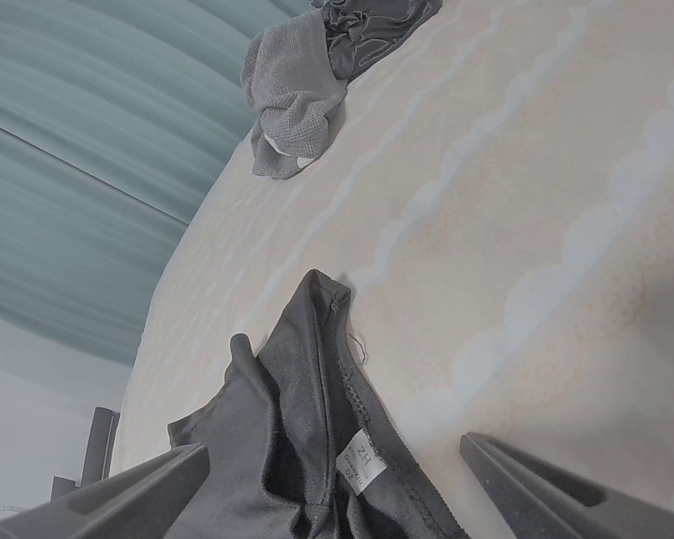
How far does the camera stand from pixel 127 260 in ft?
4.787

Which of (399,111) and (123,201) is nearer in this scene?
(399,111)

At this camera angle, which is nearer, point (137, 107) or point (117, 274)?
point (137, 107)

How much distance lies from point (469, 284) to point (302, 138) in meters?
0.228

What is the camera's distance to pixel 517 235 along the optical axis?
9.6cm

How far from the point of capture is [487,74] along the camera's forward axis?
5.82 inches

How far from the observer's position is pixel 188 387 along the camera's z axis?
28.6cm

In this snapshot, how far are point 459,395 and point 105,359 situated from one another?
2.853 m

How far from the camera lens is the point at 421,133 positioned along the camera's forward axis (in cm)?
16.9

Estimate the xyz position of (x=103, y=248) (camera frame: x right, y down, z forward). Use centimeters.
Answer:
(-137.5, -16.8, 135.3)

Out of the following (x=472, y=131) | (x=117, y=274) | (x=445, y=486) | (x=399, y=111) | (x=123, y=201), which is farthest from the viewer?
(x=117, y=274)

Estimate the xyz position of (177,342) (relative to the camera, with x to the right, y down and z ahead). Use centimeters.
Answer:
(-26.6, 11.5, 41.1)

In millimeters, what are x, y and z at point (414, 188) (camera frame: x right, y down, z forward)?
(43, -45, 151)

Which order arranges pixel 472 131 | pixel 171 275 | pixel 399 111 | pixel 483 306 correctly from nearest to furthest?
pixel 483 306 < pixel 472 131 < pixel 399 111 < pixel 171 275

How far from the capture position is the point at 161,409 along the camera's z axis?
1.146 feet

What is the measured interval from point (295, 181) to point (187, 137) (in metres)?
1.273

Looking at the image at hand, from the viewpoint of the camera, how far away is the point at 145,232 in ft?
4.605

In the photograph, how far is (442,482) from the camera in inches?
2.90

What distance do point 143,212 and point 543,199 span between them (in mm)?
1713

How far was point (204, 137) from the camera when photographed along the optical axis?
49.05 inches

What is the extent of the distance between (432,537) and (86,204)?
6.014 feet

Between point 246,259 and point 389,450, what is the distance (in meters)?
0.260

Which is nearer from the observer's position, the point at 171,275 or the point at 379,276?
the point at 379,276
